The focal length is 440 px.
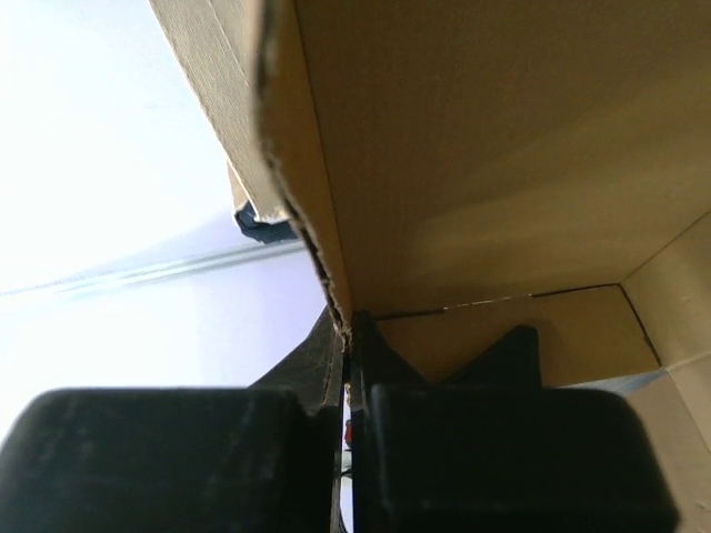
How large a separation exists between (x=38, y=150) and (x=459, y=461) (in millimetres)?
713

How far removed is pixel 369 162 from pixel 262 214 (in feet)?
0.44

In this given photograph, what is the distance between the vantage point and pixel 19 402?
2.597ft

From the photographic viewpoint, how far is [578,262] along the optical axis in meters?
0.21

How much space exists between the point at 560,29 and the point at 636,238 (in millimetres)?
132

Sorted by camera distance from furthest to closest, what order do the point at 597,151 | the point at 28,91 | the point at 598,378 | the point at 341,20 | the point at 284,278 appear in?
1. the point at 284,278
2. the point at 28,91
3. the point at 598,378
4. the point at 597,151
5. the point at 341,20

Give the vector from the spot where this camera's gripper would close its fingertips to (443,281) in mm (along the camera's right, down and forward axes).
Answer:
(43, -11, 54)

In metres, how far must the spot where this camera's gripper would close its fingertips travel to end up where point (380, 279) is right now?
0.04

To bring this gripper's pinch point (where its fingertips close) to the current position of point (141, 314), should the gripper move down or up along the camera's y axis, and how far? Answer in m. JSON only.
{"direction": "down", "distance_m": 0.079}

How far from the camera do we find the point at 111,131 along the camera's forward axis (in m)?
0.57

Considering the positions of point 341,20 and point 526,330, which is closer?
point 341,20

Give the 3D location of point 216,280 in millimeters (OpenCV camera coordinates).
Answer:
(-287, 29, 883)

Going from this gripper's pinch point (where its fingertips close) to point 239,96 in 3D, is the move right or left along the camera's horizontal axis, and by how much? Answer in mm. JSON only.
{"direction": "left", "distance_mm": 49}

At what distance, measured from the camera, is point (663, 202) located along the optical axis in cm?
16.7

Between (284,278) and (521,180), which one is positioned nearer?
(521,180)

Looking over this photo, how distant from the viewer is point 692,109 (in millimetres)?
122

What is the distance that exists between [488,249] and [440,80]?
0.311ft

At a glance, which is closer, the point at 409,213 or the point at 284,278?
the point at 409,213

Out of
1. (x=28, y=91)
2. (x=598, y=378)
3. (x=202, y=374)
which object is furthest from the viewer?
(x=202, y=374)

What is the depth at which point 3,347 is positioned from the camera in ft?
2.74

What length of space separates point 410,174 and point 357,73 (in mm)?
40

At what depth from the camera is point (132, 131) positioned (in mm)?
581

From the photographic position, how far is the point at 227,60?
0.601ft

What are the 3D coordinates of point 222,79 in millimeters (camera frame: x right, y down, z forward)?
(-58, -80, 186)

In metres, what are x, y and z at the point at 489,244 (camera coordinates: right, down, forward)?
(0.054, -0.009, 0.178)

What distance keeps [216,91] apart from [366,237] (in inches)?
3.80

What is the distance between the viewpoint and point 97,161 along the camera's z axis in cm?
61.4
